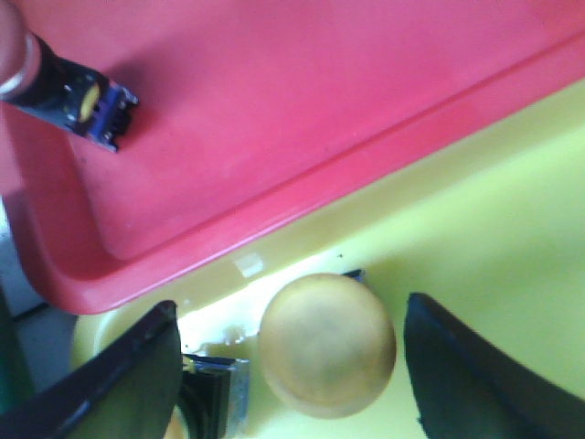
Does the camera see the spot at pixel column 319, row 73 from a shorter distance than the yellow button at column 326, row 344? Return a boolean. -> false
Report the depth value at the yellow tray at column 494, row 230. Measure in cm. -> 18.8 cm
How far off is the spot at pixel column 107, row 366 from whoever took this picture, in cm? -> 8.2 cm
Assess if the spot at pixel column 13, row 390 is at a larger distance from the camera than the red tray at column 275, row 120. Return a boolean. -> false
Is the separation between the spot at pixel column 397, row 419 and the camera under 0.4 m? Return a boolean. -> true
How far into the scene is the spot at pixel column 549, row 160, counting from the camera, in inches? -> 7.4 in
